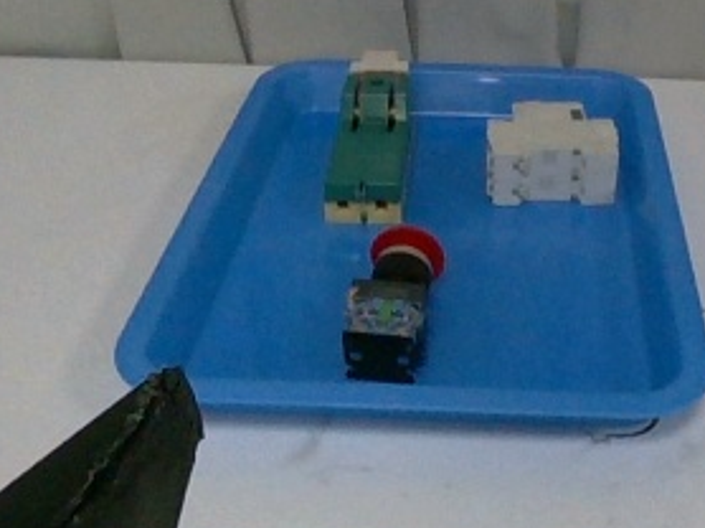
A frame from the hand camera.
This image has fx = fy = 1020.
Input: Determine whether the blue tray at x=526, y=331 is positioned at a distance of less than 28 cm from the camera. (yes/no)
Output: No
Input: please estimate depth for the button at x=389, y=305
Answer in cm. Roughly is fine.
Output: 48 cm
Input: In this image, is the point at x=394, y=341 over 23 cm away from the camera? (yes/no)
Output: Yes
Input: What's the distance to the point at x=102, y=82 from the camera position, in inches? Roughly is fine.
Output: 30 in
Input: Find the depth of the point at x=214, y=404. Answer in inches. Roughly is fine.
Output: 17 in
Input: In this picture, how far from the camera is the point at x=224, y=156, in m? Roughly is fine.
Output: 0.60 m
